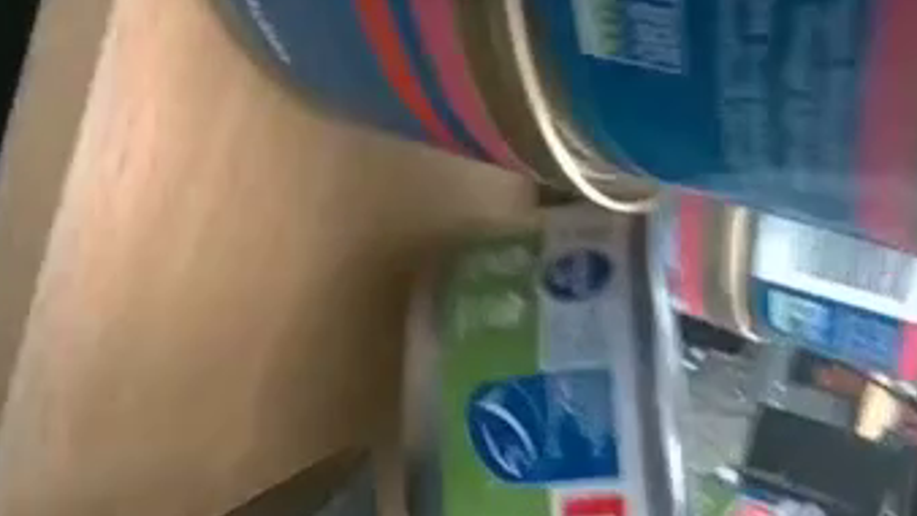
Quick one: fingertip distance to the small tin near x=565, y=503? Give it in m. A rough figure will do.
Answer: About 0.01 metres.
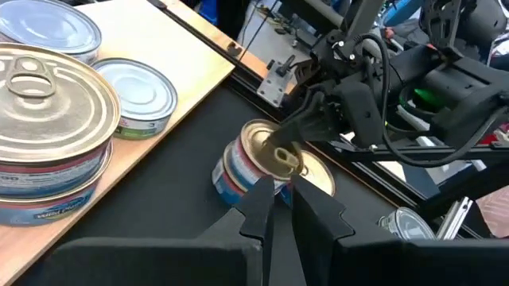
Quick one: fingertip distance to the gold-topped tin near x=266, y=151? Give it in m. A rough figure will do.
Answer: About 0.17 metres.
